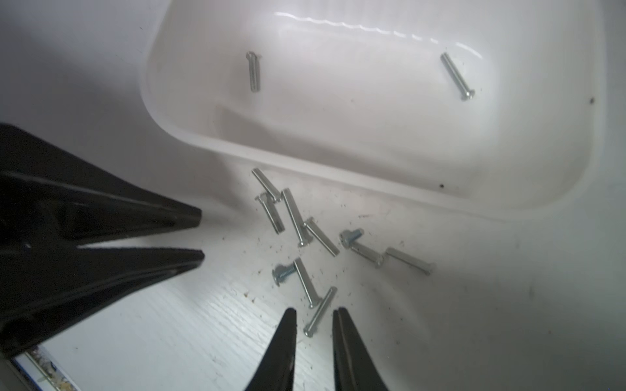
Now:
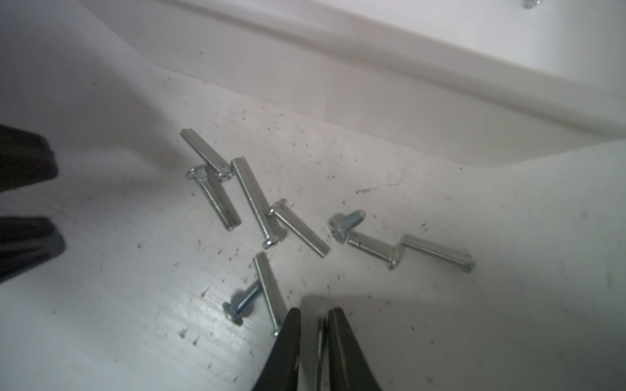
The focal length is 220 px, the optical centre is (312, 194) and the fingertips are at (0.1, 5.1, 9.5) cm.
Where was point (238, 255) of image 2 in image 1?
[282, 250]
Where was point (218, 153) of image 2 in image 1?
[273, 185]
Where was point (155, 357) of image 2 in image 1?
[230, 307]
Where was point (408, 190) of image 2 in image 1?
[394, 218]
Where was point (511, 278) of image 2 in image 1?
[458, 282]
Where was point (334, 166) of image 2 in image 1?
[345, 198]
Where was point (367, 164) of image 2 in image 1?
[367, 198]
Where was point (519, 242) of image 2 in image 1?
[466, 259]
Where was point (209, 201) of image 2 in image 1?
[267, 214]
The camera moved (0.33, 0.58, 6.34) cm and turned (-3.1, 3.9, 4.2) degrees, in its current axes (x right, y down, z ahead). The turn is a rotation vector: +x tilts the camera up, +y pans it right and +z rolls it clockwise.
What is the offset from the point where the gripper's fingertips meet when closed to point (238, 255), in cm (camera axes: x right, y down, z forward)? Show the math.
Match in image 1: (282, 250)
Lens distortion: small
Without the rotation = (282, 250) rotated by (3.1, -3.9, -4.2) degrees = (271, 241)
Parallax in x = 271 − 238 = 33 px
Pixels from centre = 271 − 312 = -41 px
Depth = (focal length × move right − pixels from centre × move ahead) / parallax = (220 × 0.33 − (-41) × 6.34) / 33 = (72.6 − (-259.94)) / 33 = 332.54 / 33 = 10.1 cm
Right of the camera ≈ -3.4 cm
Down from the camera ≈ 2.6 cm
From the fingertips = (right, down, depth) − fingertips = (-3.4, 2.6, 10.1) − (0.1, 5.1, 9.5) = (-3.5, -2.5, 0.6) cm
Between the fingers? no
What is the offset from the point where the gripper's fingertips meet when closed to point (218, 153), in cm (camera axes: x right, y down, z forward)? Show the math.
Match in image 1: (273, 185)
Lens distortion: small
Without the rotation = (273, 185) rotated by (3.1, -3.9, -4.2) degrees = (256, 176)
Parallax in x = 256 − 218 = 38 px
Pixels from centre = 256 − 312 = -56 px
Depth = (focal length × move right − pixels from centre × move ahead) / parallax = (220 × 0.33 − (-56) × 6.34) / 38 = (72.6 − (-355.04)) / 38 = 427.64 / 38 = 11.3 cm
Right of the camera ≈ -4.9 cm
Down from the camera ≈ -1.9 cm
From the fingertips = (right, down, depth) − fingertips = (-4.9, -1.9, 11.3) − (0.1, 5.1, 9.5) = (-5.0, -7.0, 1.8) cm
Between the fingers? no
